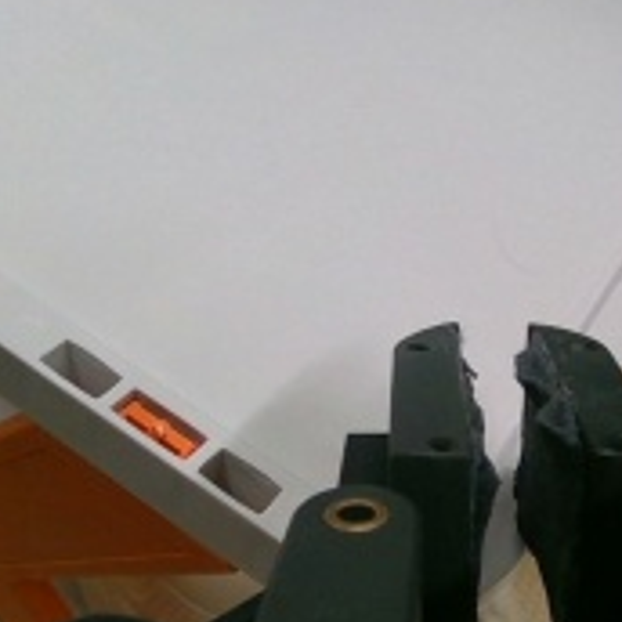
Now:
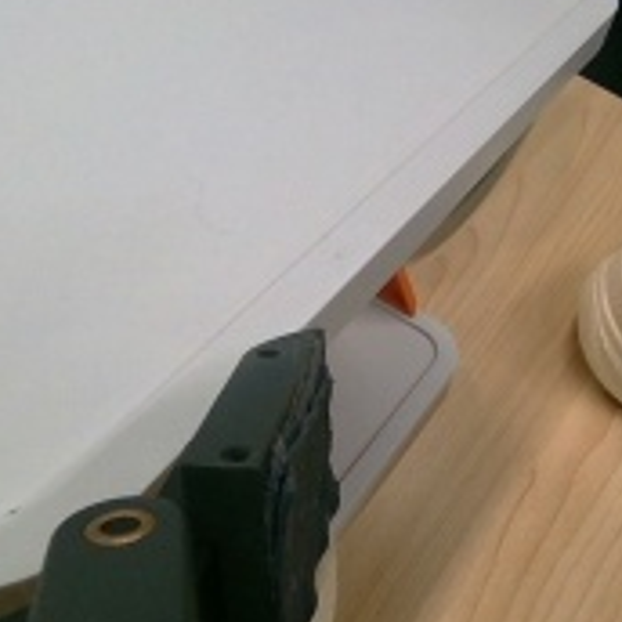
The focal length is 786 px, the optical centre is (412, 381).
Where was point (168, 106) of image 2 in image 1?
[448, 151]
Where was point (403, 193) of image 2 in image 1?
out of view
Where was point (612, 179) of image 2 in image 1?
out of view
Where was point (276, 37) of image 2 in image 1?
[518, 86]
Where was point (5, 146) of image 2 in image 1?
[329, 189]
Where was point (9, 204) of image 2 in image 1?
[347, 243]
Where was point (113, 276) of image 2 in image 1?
[453, 311]
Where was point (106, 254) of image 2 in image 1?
[440, 291]
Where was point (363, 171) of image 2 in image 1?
out of view
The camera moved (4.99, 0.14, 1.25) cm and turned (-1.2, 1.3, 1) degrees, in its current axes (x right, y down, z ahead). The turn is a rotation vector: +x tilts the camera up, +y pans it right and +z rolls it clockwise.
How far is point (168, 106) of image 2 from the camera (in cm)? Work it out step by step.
In image 1: (448, 151)
Lens distortion: small
Without the rotation = (448, 151) rotated by (1.2, -1.3, -1) degrees = (426, 133)
Shift in x = 426 - 168 = 258 px
Pixels from centre = 426 - 412 = 14 px
Depth = (focal length · move right - pixels from centre · move ahead) / shift = (786 · 4.99 - 14 · 1.25) / 258 = (3922.14 - 17.5) / 258 = 3904.64 / 258 = 15.1 cm
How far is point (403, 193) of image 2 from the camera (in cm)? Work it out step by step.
In image 1: out of view, so can't triangulate
Depth by eye ≈ 14.6 cm
